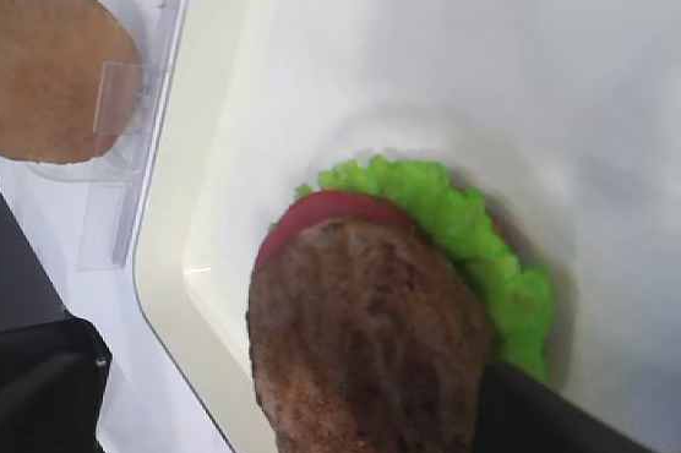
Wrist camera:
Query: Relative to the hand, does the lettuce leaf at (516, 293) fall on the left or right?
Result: right
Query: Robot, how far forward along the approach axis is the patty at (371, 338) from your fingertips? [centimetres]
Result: 3.4 cm
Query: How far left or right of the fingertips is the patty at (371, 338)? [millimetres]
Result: 21 mm to the right
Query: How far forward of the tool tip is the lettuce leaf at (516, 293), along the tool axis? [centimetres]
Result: 3.7 cm
